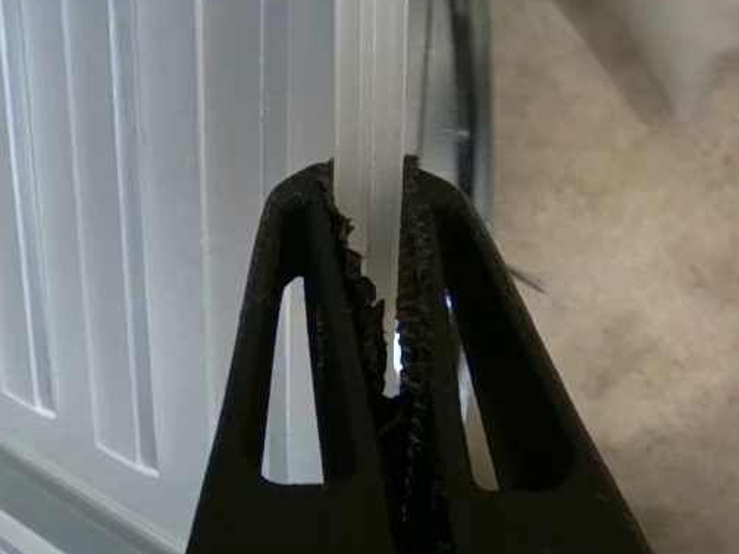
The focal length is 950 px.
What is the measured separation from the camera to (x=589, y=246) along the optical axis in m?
0.697

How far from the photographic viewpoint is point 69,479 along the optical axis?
20.0 cm

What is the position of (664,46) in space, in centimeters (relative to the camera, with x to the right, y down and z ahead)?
(17.5, -13.9, 58.0)

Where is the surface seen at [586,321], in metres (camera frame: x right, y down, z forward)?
(0.155, 0.031, 0.711)

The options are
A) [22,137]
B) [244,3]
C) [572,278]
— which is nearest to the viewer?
[244,3]

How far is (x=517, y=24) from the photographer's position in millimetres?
668

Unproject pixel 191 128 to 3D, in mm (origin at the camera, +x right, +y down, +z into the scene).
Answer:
(-31, -26, 163)

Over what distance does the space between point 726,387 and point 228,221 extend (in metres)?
0.609

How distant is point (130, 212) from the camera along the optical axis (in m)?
0.176

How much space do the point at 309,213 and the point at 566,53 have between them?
22.84 inches

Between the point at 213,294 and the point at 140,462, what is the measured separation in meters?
0.041

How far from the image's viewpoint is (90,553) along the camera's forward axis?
189mm

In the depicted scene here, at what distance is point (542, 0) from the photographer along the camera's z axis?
0.659m

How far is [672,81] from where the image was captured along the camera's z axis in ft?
1.941

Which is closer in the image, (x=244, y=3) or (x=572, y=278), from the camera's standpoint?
(x=244, y=3)

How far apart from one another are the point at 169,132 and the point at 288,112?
26 mm

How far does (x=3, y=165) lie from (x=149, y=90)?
4.7cm

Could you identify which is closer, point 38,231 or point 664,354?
point 38,231

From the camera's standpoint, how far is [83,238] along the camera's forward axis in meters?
0.185

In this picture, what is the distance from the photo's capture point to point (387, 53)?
0.393 feet

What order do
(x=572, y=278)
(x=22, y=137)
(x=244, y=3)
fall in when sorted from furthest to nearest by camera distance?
(x=572, y=278) → (x=22, y=137) → (x=244, y=3)

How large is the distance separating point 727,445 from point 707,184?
0.191 m
